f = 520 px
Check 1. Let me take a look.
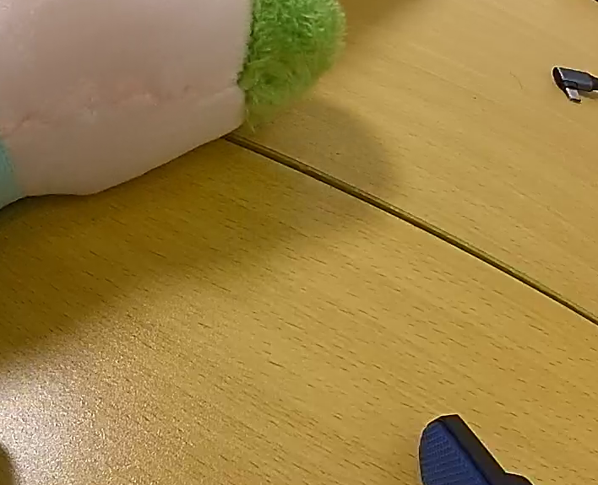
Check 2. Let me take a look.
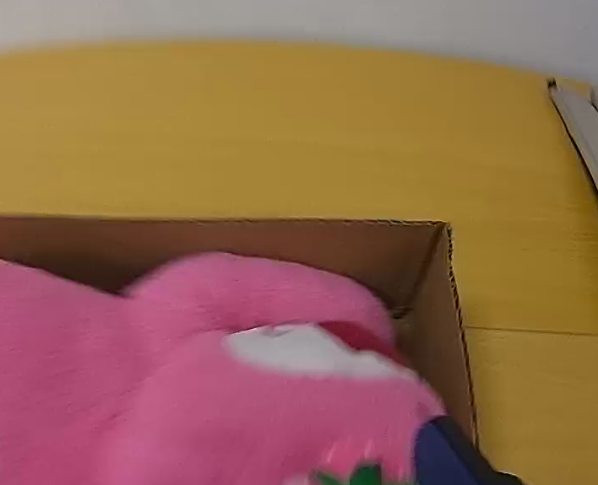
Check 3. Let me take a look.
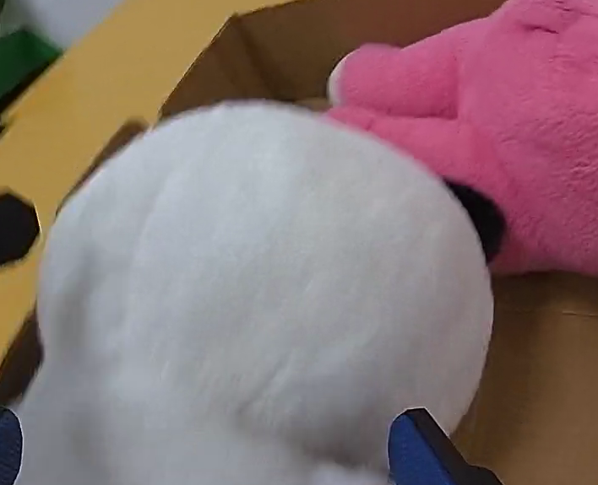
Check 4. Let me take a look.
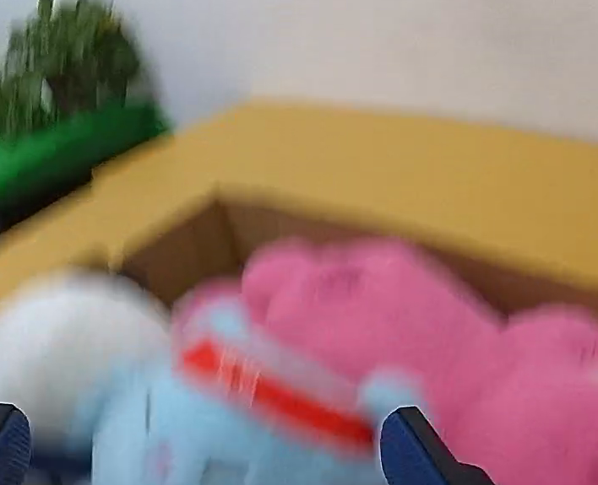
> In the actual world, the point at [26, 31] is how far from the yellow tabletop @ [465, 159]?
114.2 centimeters
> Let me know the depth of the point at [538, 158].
62.4 centimeters
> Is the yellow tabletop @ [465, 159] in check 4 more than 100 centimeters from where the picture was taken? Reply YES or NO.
NO
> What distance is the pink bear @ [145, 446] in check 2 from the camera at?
15.4 centimeters
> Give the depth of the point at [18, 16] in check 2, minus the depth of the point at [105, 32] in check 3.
-11.0 centimeters
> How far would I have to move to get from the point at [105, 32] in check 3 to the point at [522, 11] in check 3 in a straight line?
63.1 centimeters
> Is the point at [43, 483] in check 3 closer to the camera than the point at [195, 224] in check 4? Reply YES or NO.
YES
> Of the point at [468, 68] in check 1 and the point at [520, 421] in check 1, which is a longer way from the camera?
the point at [468, 68] in check 1
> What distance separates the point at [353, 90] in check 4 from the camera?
90.6 centimeters
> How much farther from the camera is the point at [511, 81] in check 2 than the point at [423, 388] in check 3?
42.8 centimeters
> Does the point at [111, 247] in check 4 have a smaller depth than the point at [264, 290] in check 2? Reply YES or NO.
NO
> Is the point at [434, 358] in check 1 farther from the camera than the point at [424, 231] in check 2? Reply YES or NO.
NO
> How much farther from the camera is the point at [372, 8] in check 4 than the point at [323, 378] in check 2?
62.0 centimeters
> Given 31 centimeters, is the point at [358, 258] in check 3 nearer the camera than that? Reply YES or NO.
YES
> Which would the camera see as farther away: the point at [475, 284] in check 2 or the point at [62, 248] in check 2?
the point at [475, 284] in check 2
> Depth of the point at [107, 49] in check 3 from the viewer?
60.8 centimeters
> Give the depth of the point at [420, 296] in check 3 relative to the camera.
13.5 centimeters
